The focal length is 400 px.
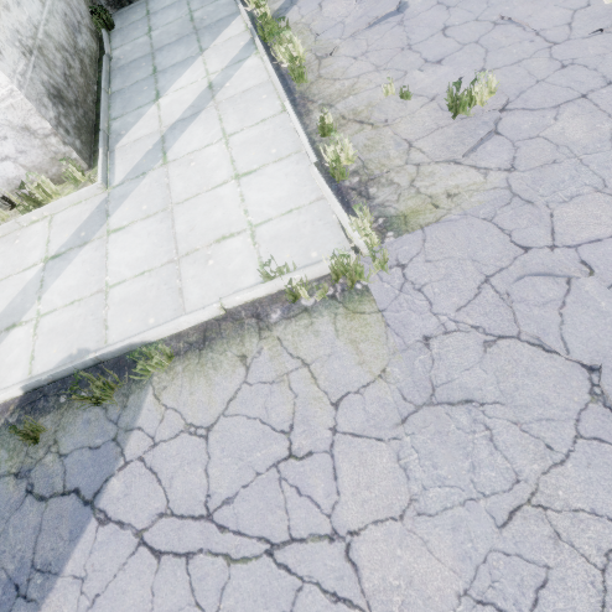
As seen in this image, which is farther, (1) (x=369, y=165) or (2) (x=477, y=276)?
(1) (x=369, y=165)

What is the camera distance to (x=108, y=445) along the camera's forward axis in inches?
152

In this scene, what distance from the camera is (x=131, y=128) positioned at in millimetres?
6868

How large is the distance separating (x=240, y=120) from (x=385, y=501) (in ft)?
18.1

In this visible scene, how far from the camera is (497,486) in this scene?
2.85 metres

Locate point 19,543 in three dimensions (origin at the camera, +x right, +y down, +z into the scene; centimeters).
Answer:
(-262, 217, 360)

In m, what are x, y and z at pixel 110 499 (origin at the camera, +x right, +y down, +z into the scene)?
(-1.77, 1.75, 3.57)

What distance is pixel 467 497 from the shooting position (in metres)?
2.87

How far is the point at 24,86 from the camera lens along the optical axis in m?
5.52

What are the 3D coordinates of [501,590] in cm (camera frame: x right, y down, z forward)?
(126, 183, 257)

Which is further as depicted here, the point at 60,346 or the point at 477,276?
the point at 60,346

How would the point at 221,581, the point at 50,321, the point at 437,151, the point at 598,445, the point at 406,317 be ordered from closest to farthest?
the point at 598,445
the point at 221,581
the point at 406,317
the point at 437,151
the point at 50,321

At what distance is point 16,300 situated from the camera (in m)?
5.36

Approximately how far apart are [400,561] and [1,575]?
3.49m

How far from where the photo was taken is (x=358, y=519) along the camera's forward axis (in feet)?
9.77

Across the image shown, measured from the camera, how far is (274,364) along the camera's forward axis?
12.5 feet

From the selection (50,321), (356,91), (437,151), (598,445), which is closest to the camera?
(598,445)

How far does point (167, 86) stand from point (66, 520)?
23.2ft

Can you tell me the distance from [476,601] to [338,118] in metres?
5.37

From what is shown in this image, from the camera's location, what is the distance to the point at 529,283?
3.44 metres

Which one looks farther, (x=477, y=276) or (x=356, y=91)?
(x=356, y=91)

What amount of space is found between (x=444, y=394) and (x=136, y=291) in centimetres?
367

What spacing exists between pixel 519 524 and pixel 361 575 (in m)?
1.14
